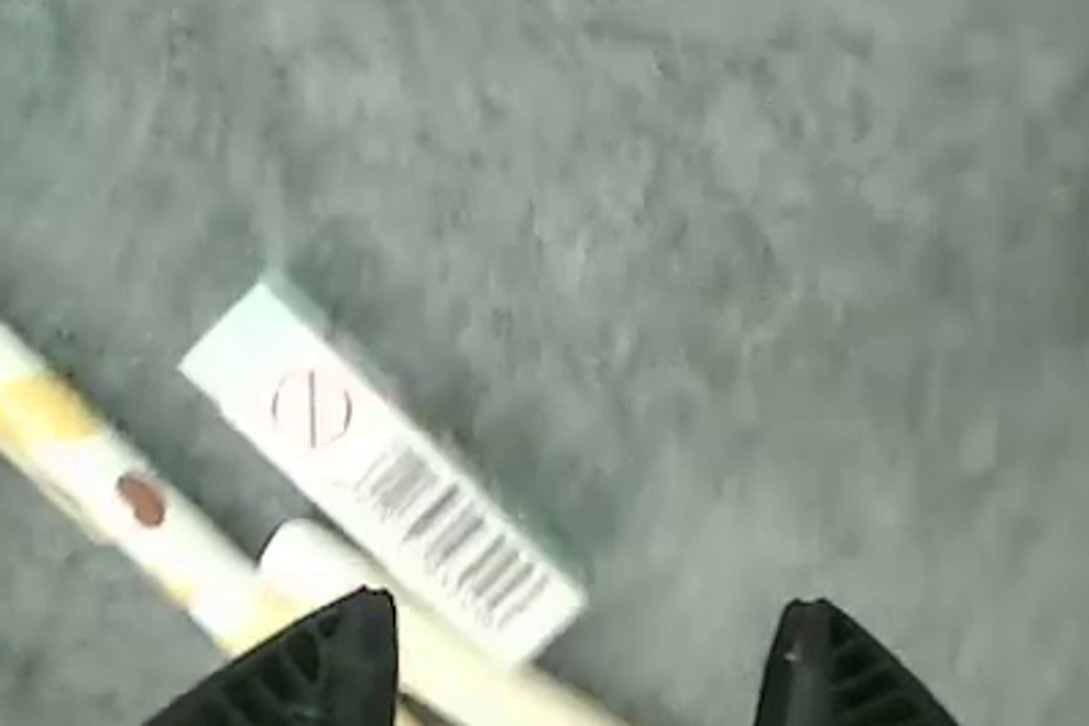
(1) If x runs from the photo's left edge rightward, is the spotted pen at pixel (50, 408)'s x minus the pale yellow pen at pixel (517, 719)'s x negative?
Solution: Yes
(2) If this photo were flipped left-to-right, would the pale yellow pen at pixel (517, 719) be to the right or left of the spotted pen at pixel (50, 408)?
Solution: Left
